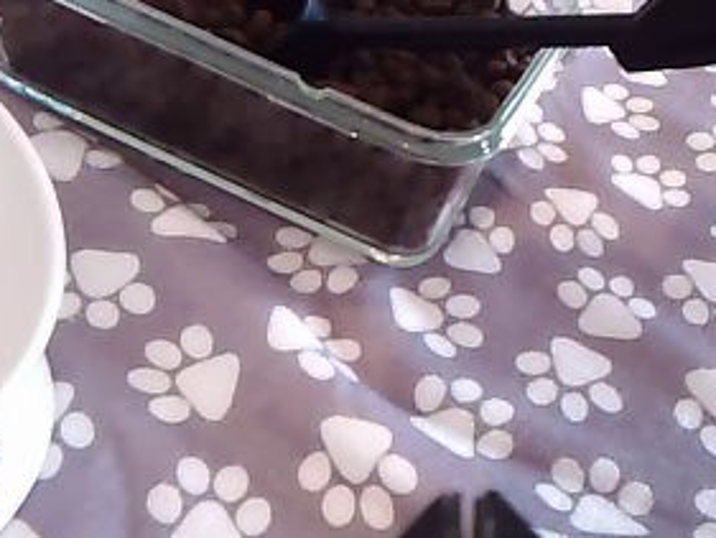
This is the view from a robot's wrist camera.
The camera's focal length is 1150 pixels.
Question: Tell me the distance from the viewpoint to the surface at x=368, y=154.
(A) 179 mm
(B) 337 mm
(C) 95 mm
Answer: B

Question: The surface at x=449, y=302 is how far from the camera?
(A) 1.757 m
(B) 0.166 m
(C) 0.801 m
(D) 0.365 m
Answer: D

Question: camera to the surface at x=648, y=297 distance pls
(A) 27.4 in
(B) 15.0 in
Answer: B

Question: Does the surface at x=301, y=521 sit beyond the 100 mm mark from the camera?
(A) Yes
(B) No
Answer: A

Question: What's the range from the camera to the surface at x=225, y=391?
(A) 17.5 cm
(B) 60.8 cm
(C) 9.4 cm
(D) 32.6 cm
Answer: D

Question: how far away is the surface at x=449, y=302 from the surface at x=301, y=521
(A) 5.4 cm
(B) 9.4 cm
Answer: B

